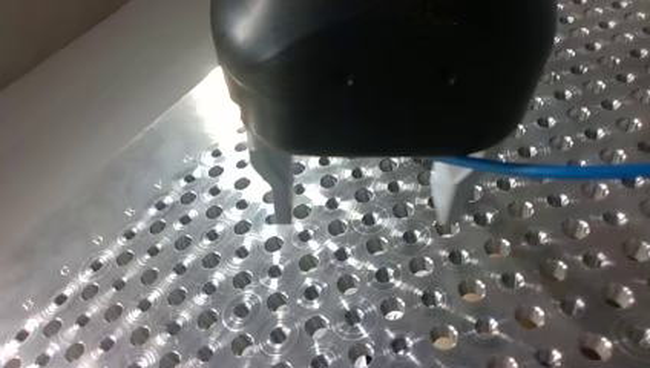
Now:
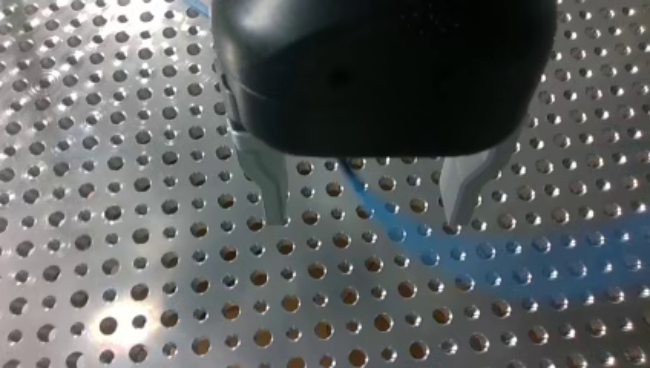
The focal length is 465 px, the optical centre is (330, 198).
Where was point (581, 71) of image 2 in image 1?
out of view
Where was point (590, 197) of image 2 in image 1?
out of view
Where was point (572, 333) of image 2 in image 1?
out of view
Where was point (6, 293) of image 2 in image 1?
out of view
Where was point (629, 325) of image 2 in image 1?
out of view
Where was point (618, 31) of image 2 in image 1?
out of view
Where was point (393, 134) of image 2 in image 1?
on the gripper
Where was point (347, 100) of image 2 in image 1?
on the gripper
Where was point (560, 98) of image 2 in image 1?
out of view
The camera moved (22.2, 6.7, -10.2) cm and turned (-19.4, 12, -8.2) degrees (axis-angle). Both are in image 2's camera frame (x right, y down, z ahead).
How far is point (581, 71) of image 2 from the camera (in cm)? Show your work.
In image 1: out of view, so can't triangulate
Depth by eye ≈ 27.4 cm
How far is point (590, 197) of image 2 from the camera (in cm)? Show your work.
In image 1: out of view, so can't triangulate
Depth by eye ≈ 24.4 cm
